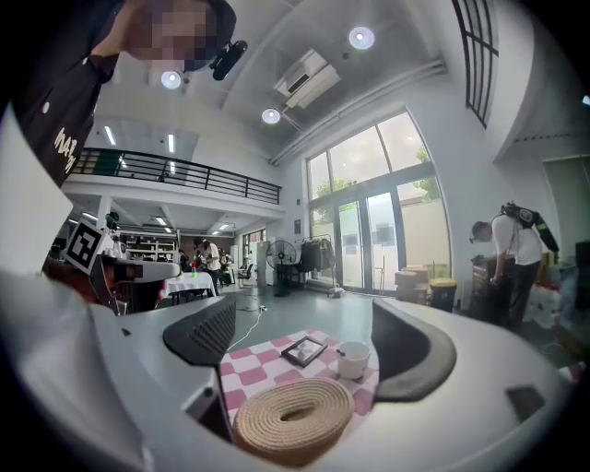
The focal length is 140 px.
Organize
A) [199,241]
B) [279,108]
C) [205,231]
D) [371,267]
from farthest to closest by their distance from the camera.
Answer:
[205,231], [279,108], [371,267], [199,241]

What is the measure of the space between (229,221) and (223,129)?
3669 millimetres

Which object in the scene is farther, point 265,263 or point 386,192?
point 265,263

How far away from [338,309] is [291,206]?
3.535m

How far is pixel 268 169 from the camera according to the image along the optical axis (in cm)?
521.7

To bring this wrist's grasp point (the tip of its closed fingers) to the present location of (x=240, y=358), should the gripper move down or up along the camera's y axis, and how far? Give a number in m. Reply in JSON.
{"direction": "down", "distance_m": 0.404}

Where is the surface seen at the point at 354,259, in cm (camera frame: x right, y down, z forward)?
(138.3, 65.3, 329.5)

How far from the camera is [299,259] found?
4248mm

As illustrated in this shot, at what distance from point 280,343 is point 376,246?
3018mm

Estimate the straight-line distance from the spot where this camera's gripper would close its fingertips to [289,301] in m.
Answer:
3.227

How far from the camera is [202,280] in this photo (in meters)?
1.694

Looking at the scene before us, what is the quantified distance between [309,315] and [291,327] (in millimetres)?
491

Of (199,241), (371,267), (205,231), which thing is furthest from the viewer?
(205,231)

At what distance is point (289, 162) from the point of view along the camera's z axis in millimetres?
5079

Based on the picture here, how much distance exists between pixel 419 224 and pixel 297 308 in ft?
9.691

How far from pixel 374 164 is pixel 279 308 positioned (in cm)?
390.6

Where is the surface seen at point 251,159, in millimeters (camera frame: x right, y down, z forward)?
(-1804, -2814, 4746)

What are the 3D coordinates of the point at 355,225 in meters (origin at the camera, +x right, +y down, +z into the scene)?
(1.405, -0.197, 3.315)

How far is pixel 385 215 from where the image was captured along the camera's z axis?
2768 mm

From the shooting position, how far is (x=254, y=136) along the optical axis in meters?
4.766

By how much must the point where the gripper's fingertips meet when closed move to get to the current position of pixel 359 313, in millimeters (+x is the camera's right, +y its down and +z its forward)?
(1018, 1305, 1937)

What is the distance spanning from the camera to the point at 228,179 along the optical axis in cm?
407.6

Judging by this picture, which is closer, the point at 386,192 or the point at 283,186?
the point at 386,192

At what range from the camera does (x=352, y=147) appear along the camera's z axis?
3418 millimetres

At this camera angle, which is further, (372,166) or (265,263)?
(265,263)

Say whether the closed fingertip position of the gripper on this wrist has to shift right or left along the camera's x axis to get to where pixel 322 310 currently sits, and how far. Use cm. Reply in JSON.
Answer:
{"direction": "right", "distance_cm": 44.2}

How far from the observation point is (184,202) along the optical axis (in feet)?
9.479
